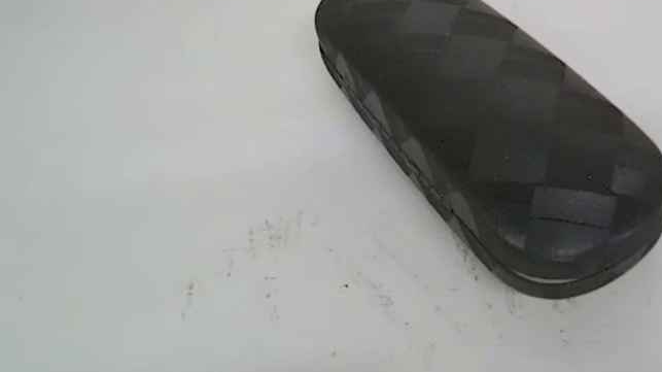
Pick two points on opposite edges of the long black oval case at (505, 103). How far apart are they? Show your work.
True span ≈ 6.1 cm
Opposite edges: (420, 189), (554, 55)
Span in pixels = √((554 - 420)² + (189 - 55)²) = 190 px
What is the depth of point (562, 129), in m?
0.207
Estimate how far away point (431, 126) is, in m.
0.215
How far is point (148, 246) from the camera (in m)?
0.257
